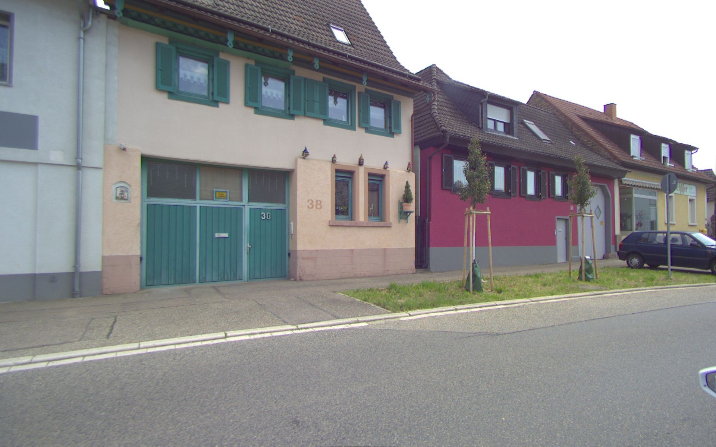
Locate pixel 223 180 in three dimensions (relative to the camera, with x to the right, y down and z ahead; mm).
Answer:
(-3539, -1131, 9490)

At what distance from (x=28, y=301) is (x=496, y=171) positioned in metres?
14.4

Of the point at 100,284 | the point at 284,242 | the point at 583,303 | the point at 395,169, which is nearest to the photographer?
the point at 583,303

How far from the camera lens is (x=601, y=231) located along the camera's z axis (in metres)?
19.3

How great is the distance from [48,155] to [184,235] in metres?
2.95

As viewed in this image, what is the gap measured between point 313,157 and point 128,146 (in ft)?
14.5

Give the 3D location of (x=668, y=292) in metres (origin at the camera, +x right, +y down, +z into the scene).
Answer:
(6.91, 1.44, 8.25)

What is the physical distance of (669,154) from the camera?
81.9 feet

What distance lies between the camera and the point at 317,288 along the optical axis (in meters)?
8.23

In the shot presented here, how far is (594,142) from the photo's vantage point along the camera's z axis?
20133 millimetres

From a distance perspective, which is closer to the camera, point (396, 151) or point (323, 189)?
point (323, 189)

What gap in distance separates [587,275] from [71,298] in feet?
40.9

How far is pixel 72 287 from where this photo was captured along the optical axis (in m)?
7.30

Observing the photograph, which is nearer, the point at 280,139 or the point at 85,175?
the point at 85,175

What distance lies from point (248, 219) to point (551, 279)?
8.48m

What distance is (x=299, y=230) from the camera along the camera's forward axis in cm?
1000

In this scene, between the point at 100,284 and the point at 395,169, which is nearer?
the point at 100,284

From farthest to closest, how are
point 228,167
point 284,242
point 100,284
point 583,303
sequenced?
point 284,242 > point 228,167 > point 100,284 > point 583,303

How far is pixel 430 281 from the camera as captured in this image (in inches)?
357

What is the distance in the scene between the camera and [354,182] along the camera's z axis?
36.0 feet

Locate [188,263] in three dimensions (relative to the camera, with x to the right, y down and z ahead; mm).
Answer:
(-4204, 885, 8948)

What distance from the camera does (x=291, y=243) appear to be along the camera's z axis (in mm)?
10172

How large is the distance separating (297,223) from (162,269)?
3408 millimetres
